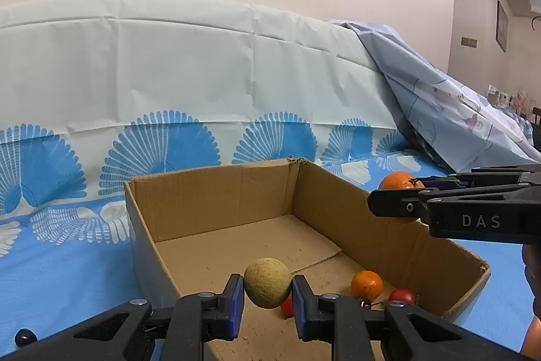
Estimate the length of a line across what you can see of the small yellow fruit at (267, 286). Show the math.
Real size ≈ 2.4 cm
Endpoints: (267, 258), (267, 308)
Size in the image = 308 − 258 = 50 px
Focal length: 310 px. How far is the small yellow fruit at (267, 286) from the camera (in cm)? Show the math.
Depth = focal length × real size ÷ size in the image = 310 × 2.4 ÷ 50 = 14.9 cm
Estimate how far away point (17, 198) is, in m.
0.424
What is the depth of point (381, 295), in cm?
37.0
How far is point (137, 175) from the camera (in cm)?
57.3
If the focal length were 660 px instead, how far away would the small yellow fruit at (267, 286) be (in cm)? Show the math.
Depth = focal length × real size ÷ size in the image = 660 × 2.4 ÷ 50 = 31.7 cm
